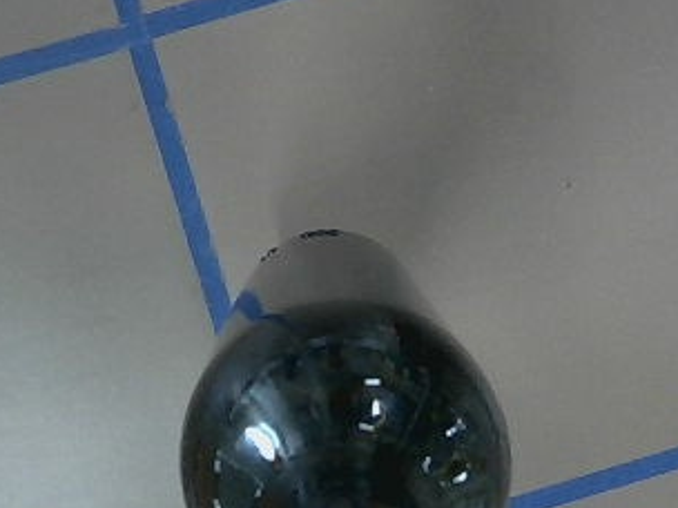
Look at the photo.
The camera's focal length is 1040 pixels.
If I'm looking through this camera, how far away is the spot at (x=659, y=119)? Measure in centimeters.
43.4 centimetres

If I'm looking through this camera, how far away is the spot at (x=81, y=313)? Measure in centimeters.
41.9 centimetres

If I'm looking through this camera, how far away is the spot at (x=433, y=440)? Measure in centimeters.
21.0 centimetres

